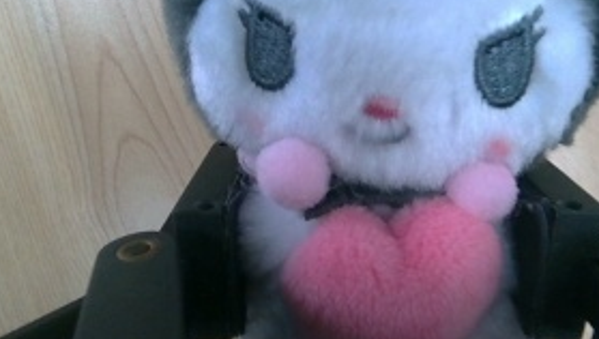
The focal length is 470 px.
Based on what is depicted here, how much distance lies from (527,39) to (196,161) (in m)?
0.121

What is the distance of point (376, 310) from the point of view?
6.9cm

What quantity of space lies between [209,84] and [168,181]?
0.100 meters

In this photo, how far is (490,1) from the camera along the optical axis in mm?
62

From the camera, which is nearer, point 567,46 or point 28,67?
point 567,46

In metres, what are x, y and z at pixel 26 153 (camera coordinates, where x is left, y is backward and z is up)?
(0.095, -0.167, 0.006)

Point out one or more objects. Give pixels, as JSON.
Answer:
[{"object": "small plush toy", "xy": [387, 97]}]

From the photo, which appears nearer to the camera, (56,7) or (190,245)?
(190,245)

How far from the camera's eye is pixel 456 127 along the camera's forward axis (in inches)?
2.71

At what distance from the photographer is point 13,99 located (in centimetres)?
16.3

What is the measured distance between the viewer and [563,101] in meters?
0.068

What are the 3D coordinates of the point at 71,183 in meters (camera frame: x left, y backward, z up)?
(0.080, -0.169, -0.005)

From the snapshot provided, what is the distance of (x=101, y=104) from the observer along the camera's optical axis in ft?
0.527

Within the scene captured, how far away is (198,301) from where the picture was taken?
0.260ft

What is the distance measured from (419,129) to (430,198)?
0.041ft

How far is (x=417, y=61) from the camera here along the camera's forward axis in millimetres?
65
